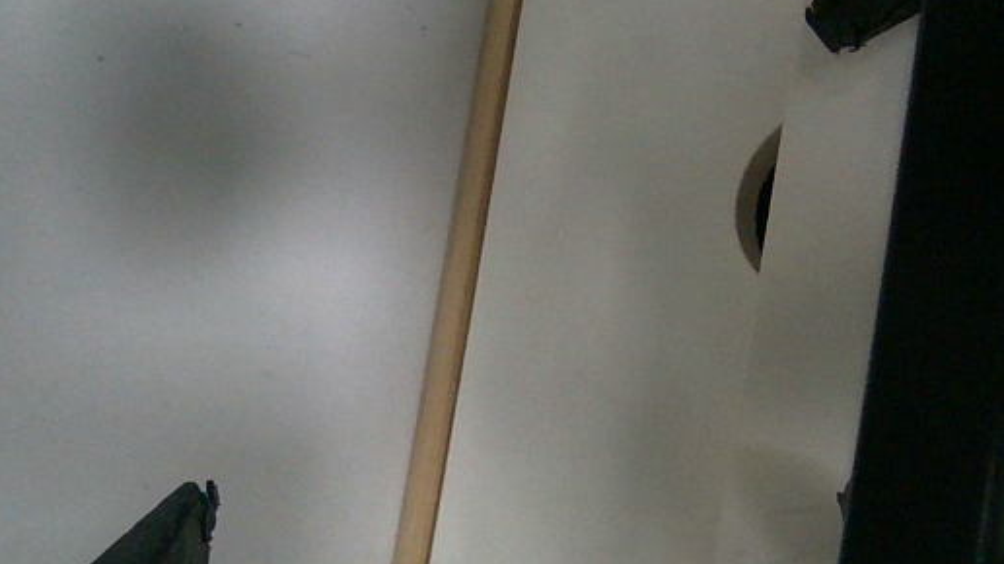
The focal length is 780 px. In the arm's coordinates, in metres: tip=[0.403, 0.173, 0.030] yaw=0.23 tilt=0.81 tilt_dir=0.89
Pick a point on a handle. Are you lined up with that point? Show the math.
Handle: at (938, 343)
Where the gripper would land if it went straight down: (493, 486)
Gap right in the picture ≈ 0.004 m
Gap up in the picture ≈ 0.023 m
Picture right, in the arm's axes = (cos(yaw), sin(yaw)) = (cos(0.23), sin(0.23)) = (0.974, 0.228)
Picture up, in the arm's axes = (-sin(yaw), cos(yaw)) = (-0.228, 0.974)
Move = gap right * picture right + gap up * picture up = 0.004 * (0.974, 0.228) + 0.023 * (-0.228, 0.974) = (-0.001, 0.023) m
Goal = tip + move = (0.403, 0.173) + (-0.001, 0.023) = (0.402, 0.196) m
Length of the move = sqrt((-0.001)^2 + 0.023^2) = 0.023 m
Lined up (within 0.02 m)? 0.023 >= 0.02, so no
